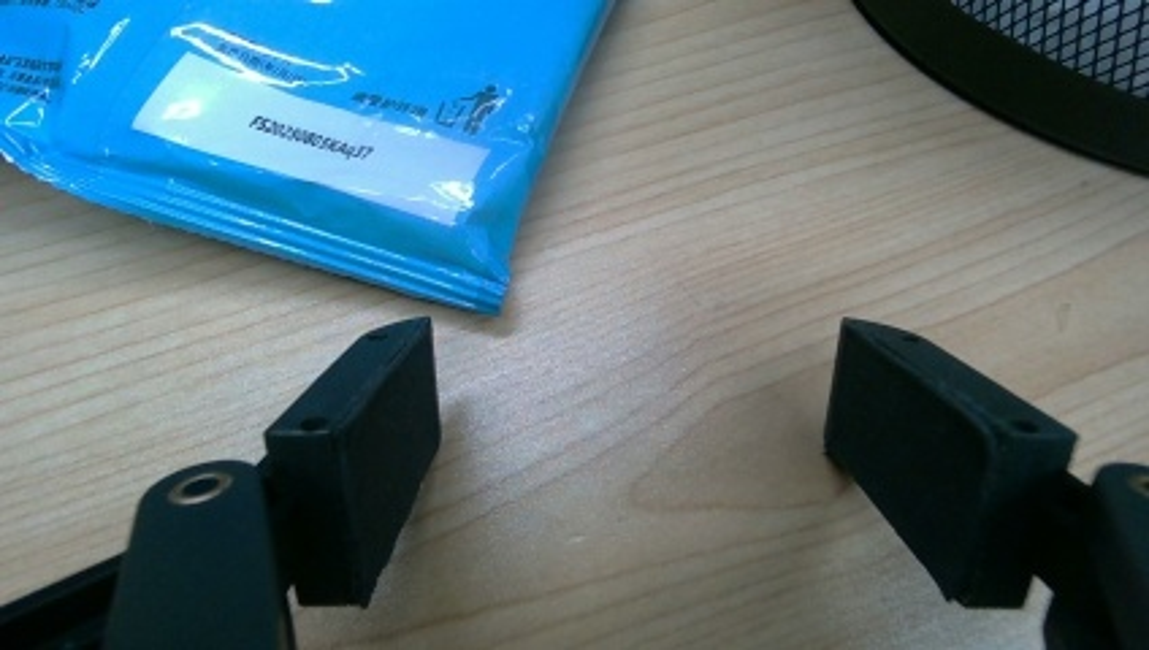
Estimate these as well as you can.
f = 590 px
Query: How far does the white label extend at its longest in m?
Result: 0.07 m
